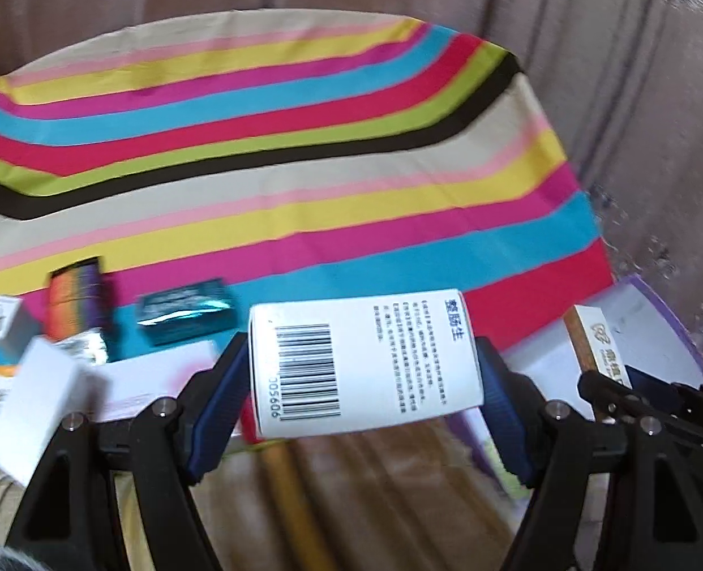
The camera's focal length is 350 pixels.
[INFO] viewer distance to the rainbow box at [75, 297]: 20.3 cm
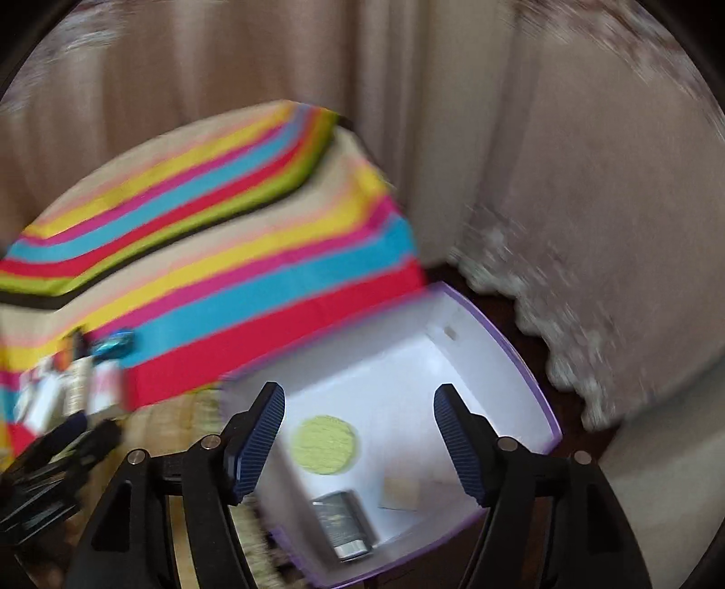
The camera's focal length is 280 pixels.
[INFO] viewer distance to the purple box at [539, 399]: 27.0 cm
